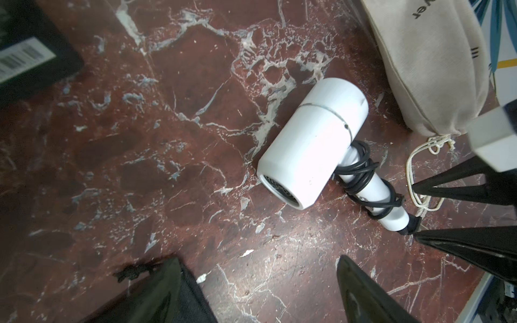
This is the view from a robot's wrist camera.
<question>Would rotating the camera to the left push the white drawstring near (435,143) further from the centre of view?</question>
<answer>Yes.</answer>
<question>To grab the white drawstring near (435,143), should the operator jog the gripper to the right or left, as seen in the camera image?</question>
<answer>Right.</answer>
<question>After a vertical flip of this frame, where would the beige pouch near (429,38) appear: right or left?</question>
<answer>Right.</answer>
